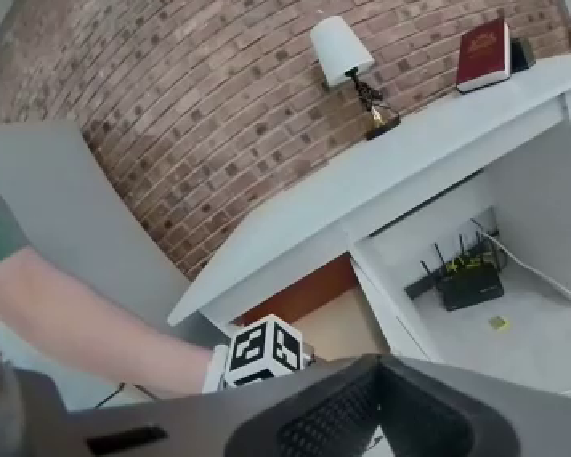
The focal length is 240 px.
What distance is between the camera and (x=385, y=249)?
859 mm

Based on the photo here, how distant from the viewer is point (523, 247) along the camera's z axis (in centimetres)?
59.2

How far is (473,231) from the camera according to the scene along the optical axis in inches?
31.33

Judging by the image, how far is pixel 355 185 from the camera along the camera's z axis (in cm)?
37.4

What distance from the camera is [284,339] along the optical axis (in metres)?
0.27

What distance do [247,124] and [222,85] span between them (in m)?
0.17

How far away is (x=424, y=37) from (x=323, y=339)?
1026 mm

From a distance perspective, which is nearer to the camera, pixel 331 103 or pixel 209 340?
pixel 331 103

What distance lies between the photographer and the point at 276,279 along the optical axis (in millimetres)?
443

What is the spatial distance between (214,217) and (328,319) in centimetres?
66.3

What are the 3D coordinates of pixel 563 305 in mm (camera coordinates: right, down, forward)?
(866, 263, 415)

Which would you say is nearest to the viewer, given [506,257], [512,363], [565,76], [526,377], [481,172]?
[565,76]

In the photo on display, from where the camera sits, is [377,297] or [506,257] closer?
[377,297]

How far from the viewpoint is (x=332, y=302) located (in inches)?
20.95

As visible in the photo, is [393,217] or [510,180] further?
[510,180]

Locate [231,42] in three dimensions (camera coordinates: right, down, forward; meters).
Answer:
(-0.231, -0.631, 0.771)

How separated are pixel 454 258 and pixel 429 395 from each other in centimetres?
105.3

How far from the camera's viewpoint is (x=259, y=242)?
0.47 m

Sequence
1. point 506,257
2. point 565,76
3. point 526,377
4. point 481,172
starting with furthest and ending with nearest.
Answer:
point 506,257 > point 481,172 > point 526,377 > point 565,76

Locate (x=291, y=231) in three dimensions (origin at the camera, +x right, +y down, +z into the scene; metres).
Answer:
(0.008, 0.005, 0.391)

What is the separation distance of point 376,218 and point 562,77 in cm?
44.6

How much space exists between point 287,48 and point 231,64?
7.84 inches

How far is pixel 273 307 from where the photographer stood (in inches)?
21.92
